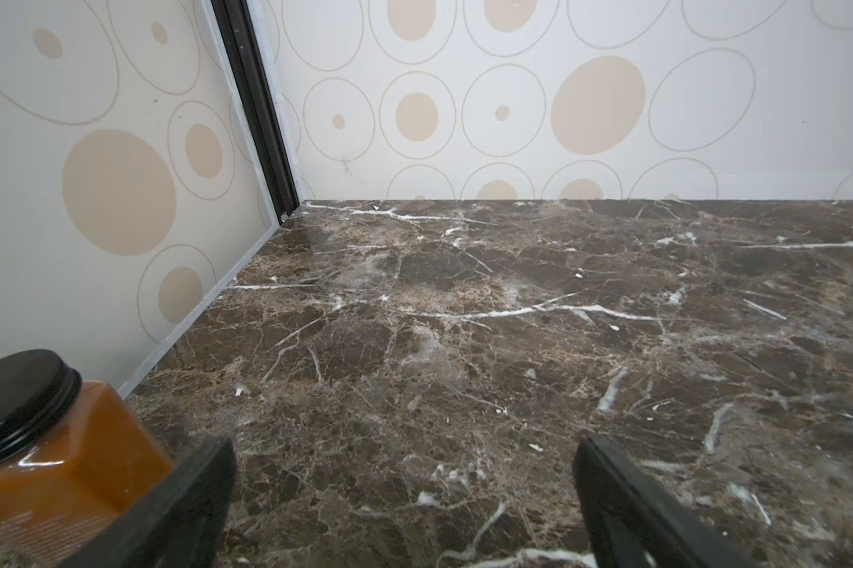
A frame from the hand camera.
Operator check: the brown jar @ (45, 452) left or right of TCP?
Left.
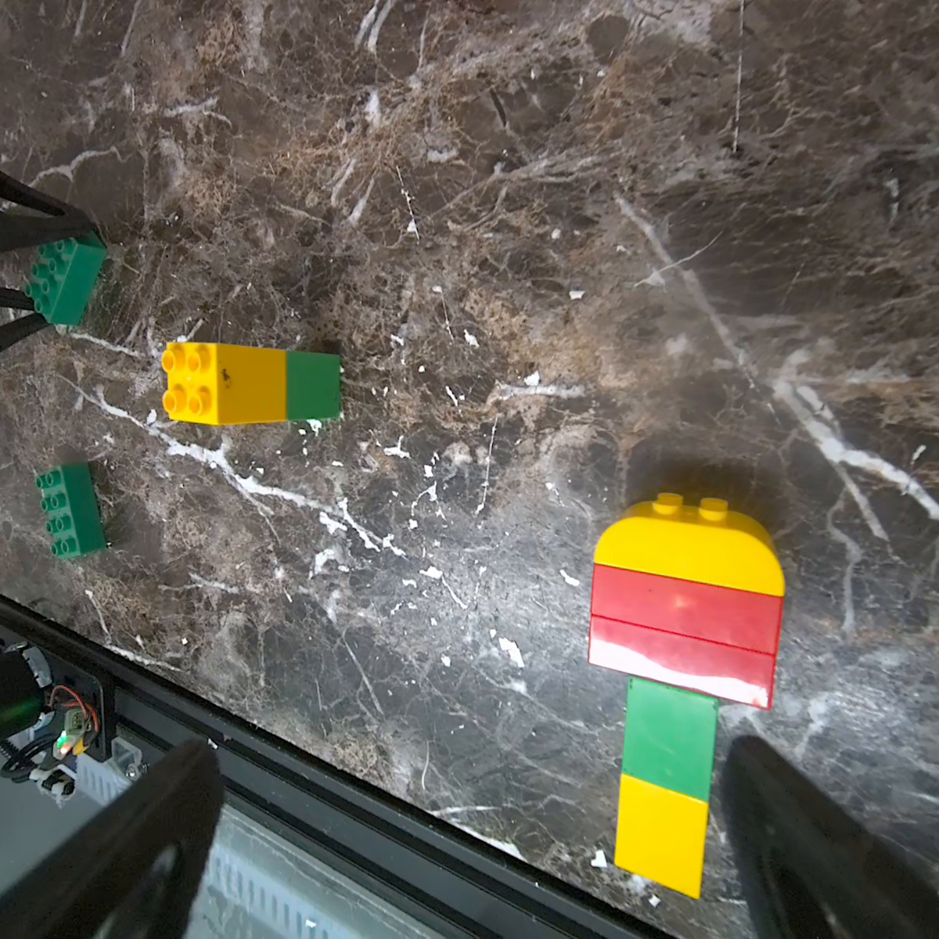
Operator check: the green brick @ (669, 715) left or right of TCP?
Right.
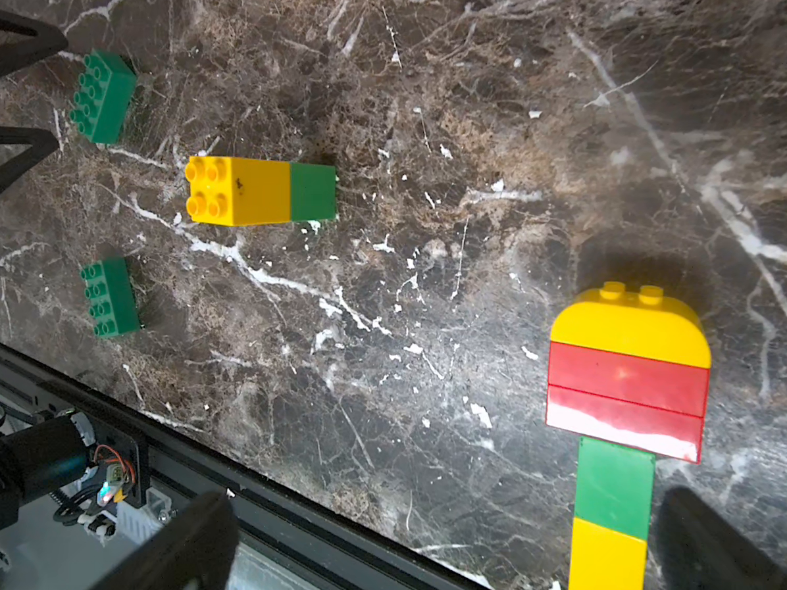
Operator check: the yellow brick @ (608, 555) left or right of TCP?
Right.
